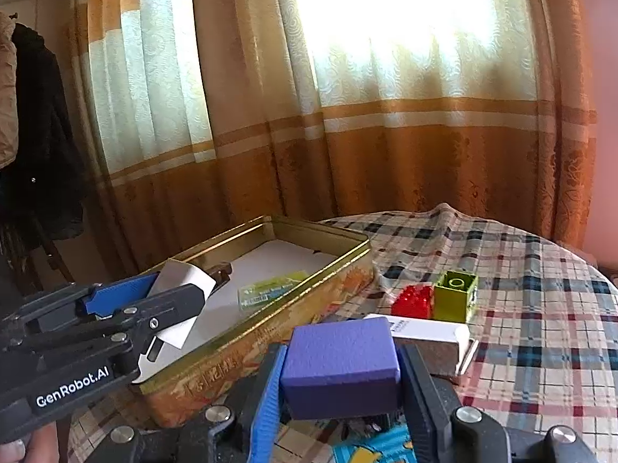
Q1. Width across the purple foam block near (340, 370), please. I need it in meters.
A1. 0.038

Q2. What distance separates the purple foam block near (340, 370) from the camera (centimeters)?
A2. 10.2

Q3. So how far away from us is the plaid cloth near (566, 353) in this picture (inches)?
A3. 8.3

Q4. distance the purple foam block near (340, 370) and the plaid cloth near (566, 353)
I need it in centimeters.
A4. 21.5

